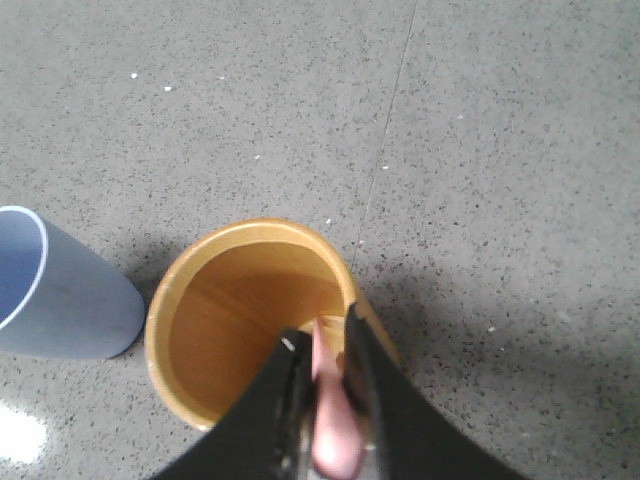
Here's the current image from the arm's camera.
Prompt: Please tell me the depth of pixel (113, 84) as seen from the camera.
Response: 46.9 cm

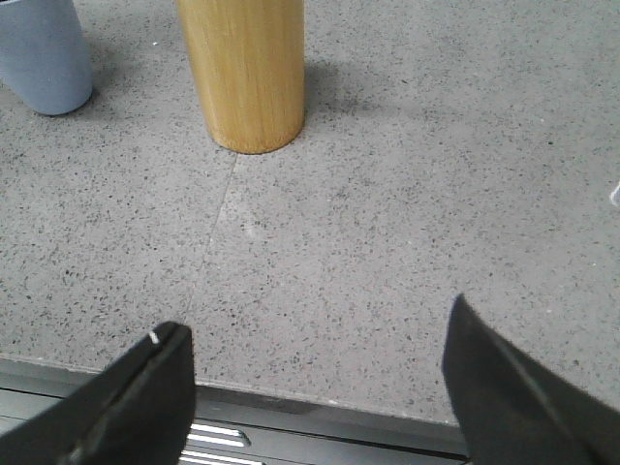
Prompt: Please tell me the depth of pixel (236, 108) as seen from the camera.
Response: 33.0 cm

